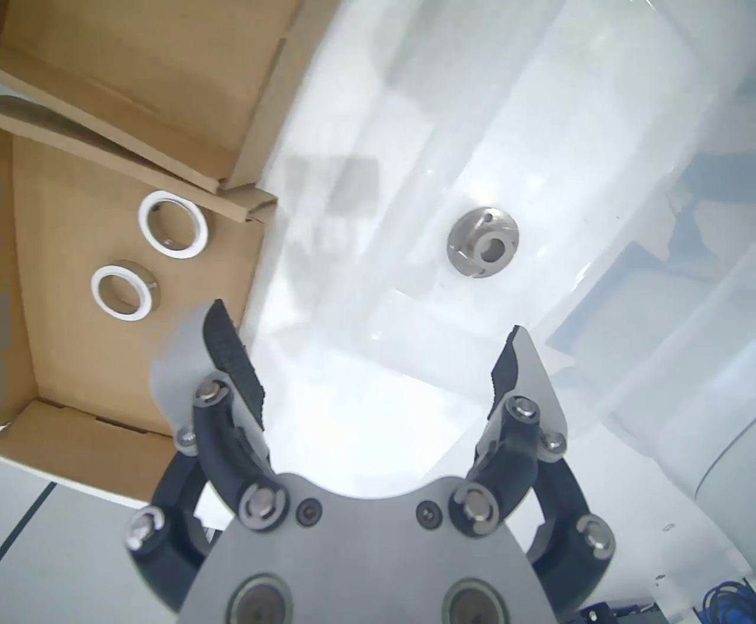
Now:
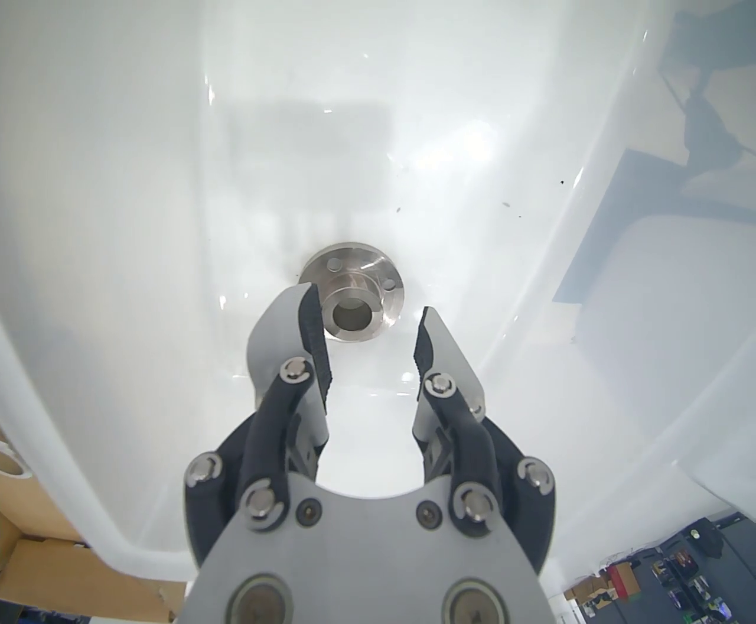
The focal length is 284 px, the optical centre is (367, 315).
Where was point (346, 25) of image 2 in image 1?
[550, 93]
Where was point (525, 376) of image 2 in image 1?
[552, 348]
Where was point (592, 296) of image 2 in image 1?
[610, 299]
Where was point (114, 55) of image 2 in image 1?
[430, 48]
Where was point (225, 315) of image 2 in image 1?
[394, 230]
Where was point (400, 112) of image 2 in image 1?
[555, 147]
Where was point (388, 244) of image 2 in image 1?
[515, 219]
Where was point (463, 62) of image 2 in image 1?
[594, 135]
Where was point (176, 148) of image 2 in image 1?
[434, 114]
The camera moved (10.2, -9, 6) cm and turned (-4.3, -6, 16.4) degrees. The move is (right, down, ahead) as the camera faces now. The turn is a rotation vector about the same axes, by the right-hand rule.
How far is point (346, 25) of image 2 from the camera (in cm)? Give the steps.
Match in image 1: (550, 93)
Lens distortion: too large to triangulate
Estimated depth ≈ 9.9 cm
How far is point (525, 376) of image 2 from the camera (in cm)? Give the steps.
Match in image 1: (552, 348)
Lens distortion: small
With the camera's turn undone = (552, 348) rotated by (4.3, 6, -16.4) degrees = (596, 266)
Parallax in y = 266 − 376 = -110 px
Pixels from centre = 266 − 315 = -49 px
Depth = (focal length × move down − pixels from centre × move ahead) / parallax = (284 × (-9) − (-49) × 6) / (-110) = (-2556 − (-294)) / (-110) = -2262 / (-110) = 20.6 cm
